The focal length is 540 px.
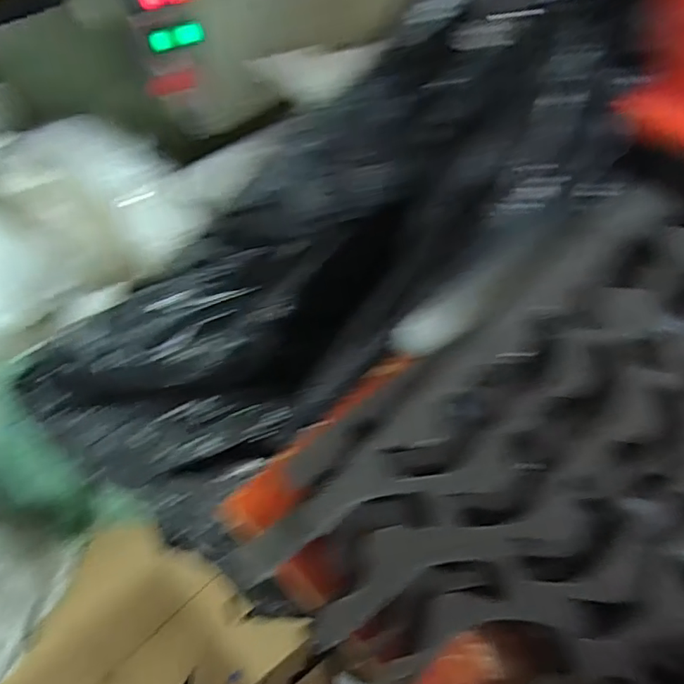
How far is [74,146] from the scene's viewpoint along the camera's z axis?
1.137 m

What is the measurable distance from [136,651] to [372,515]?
3.942 ft

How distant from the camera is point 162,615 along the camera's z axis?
4.335ft

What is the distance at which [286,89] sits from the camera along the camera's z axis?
0.937 m

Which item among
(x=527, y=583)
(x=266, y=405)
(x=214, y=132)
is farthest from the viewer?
(x=214, y=132)

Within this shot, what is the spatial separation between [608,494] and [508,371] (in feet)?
0.407

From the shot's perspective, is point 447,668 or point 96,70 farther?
point 96,70

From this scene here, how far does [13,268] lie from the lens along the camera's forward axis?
3.727ft

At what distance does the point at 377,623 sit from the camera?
1.321 ft

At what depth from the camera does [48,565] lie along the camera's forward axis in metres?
1.250

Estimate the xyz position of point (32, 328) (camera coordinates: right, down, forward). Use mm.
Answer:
(-679, -25, 1157)

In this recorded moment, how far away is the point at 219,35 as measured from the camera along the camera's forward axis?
0.862 m

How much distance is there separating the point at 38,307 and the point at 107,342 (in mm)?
545

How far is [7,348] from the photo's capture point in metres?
1.105

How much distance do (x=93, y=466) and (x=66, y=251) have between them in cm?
57.3

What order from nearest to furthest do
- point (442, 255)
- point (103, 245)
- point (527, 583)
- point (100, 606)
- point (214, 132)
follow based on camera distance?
point (527, 583) < point (442, 255) < point (214, 132) < point (103, 245) < point (100, 606)

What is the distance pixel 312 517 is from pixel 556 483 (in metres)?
0.196

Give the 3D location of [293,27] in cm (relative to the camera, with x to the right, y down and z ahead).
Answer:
(-8.8, -54.2, 98.7)

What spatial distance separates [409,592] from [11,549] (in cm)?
119.7

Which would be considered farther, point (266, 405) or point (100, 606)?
point (100, 606)

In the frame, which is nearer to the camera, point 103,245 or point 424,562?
point 424,562

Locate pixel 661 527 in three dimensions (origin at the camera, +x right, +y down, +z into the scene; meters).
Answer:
(0.237, 0.139, 0.403)

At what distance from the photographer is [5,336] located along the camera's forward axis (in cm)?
109.7
